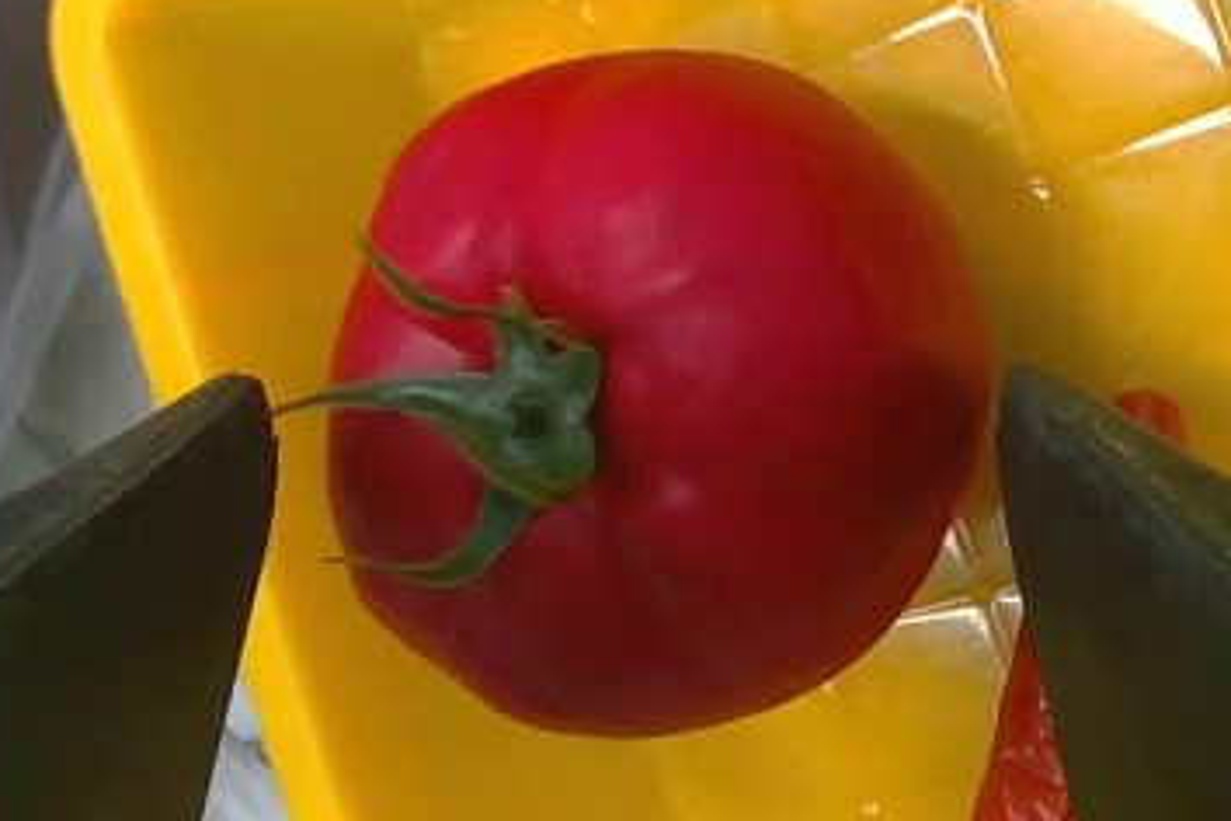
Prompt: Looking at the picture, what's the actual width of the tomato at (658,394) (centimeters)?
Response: approximately 6.9 centimeters

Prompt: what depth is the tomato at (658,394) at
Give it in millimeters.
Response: approximately 133 millimeters

